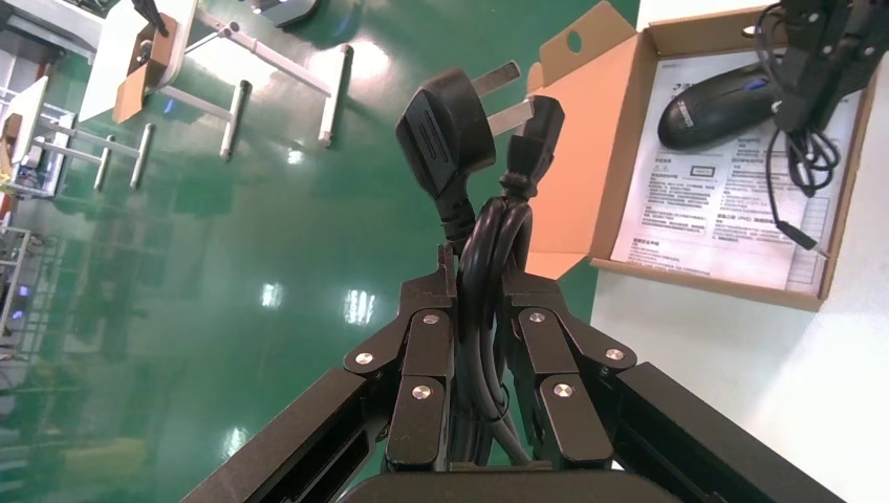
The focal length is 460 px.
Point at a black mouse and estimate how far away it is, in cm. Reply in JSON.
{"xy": [723, 105], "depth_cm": 42.1}
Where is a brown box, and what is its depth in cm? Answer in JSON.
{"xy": [597, 79], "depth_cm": 51.6}
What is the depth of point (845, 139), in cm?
38.8
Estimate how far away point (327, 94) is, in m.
2.046
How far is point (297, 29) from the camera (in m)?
2.307
